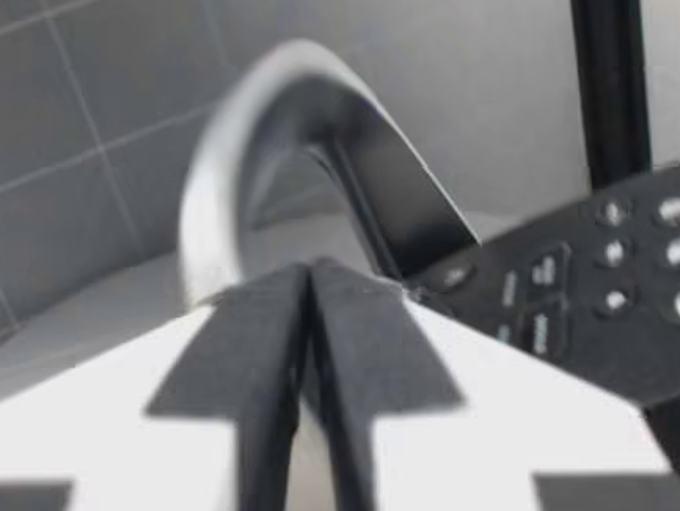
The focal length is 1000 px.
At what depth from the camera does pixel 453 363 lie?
8.0 centimetres

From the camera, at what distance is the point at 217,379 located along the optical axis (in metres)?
0.077

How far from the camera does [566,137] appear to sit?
0.415m

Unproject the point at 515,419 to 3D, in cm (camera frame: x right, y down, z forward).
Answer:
(1.2, 1.1, 6.9)

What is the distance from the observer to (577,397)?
7.3cm

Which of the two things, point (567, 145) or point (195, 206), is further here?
point (567, 145)

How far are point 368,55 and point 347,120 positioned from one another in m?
0.144

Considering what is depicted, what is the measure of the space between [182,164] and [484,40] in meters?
0.123

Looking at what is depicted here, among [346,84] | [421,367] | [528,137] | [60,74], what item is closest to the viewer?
[421,367]

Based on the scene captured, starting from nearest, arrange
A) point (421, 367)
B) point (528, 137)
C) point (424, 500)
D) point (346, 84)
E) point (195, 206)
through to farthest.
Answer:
point (424, 500)
point (421, 367)
point (195, 206)
point (346, 84)
point (528, 137)

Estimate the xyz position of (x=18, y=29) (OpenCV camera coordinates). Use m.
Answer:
(-0.100, -0.071, 0.308)

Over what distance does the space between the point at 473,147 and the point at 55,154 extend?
16.3cm

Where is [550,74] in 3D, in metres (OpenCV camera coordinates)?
(0.083, -0.072, 0.398)

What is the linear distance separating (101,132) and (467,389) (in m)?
0.280

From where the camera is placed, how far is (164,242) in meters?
0.361

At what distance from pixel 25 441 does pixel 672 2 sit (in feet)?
1.233

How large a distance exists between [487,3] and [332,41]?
2.48 inches

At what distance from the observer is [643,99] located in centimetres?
39.7

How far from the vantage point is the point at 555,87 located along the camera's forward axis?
15.78 inches

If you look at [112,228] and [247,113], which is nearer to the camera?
[247,113]

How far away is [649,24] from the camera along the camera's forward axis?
0.391 metres

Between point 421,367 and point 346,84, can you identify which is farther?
point 346,84

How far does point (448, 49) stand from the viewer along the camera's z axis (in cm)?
37.4
